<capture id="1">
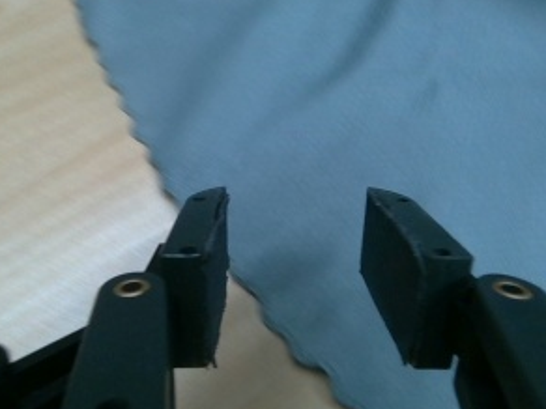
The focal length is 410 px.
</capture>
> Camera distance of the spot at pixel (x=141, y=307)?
roughly 6.2 centimeters
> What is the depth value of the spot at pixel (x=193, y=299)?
roughly 7.2 centimeters
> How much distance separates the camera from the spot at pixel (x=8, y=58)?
roughly 17.8 centimeters
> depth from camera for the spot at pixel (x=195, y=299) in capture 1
roughly 7.2 centimeters
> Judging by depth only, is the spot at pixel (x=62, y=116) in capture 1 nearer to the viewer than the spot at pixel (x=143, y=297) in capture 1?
no
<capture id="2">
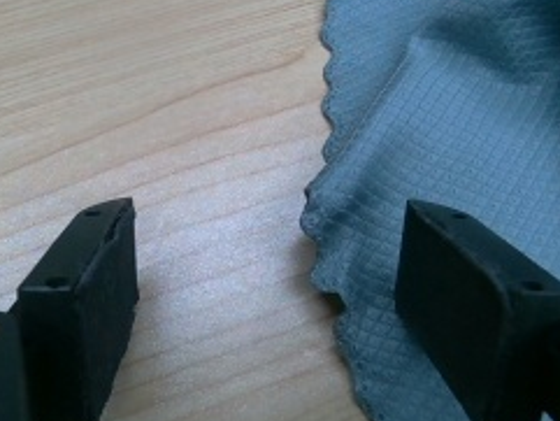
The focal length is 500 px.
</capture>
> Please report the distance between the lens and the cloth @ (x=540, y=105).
roughly 14.2 centimeters
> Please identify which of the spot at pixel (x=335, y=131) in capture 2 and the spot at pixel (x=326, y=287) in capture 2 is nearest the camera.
the spot at pixel (x=326, y=287) in capture 2
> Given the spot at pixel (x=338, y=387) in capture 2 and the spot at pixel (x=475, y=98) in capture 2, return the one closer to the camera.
the spot at pixel (x=338, y=387) in capture 2
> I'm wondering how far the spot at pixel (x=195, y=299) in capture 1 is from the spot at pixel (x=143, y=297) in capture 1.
roughly 1.0 centimeters
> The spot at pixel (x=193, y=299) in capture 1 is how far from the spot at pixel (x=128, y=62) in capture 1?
roughly 15.2 centimeters
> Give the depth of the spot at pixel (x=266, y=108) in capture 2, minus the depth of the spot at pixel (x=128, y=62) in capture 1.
-5.2 centimeters
